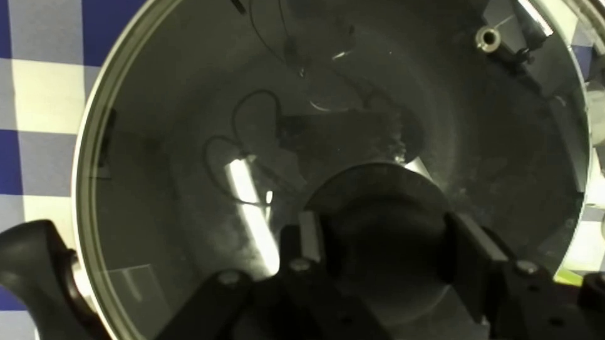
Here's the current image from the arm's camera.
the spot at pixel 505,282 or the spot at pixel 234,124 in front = spot at pixel 505,282
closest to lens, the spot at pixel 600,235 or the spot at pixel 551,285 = spot at pixel 551,285
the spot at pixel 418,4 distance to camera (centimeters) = 18.5
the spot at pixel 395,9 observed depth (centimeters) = 18.6
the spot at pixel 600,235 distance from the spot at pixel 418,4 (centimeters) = 29.0
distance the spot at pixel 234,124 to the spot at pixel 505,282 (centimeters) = 12.3
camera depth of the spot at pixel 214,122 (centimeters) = 19.7
